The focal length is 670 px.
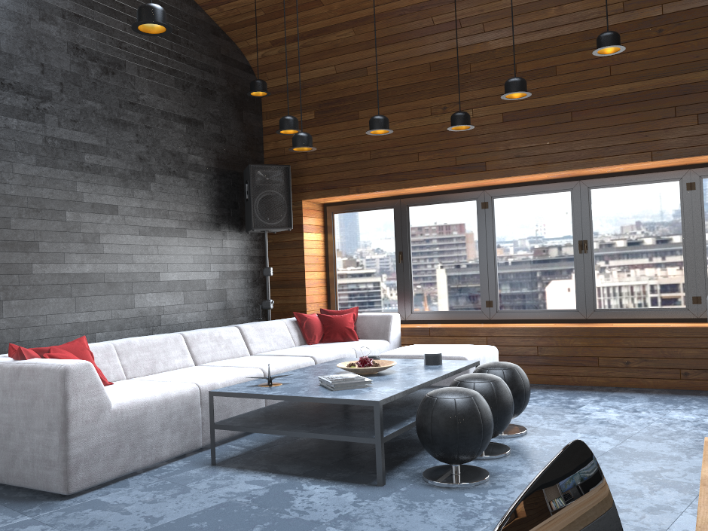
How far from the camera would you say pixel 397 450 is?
4050 millimetres

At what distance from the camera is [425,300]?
7.28 meters

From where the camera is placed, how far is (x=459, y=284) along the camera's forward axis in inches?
279

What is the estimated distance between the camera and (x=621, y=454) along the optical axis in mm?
3762

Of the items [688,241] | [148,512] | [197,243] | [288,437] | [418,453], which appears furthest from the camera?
[197,243]

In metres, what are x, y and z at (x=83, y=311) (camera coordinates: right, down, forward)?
(-2.21, 0.38, 5.46)

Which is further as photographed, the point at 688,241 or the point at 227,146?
the point at 227,146

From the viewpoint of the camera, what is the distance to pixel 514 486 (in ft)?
10.8

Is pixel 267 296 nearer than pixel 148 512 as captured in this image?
No

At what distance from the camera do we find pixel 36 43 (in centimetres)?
520

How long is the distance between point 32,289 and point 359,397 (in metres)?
2.97

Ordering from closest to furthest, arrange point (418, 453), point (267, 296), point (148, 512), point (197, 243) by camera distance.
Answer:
point (148, 512) → point (418, 453) → point (197, 243) → point (267, 296)

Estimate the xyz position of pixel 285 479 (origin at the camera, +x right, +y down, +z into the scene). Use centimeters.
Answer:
(-37, 114, 356)

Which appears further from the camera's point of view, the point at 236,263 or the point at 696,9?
the point at 236,263

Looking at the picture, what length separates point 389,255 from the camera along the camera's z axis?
749 cm

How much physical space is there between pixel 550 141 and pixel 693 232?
4.94 feet

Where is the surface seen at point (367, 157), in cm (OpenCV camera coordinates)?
(14, -115, 709)

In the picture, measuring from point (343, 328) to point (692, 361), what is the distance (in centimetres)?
310

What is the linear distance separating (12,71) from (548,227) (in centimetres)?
490

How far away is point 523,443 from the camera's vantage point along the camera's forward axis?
161 inches

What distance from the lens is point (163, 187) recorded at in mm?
6321

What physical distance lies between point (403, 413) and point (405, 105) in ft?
12.6

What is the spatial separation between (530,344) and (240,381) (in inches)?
117
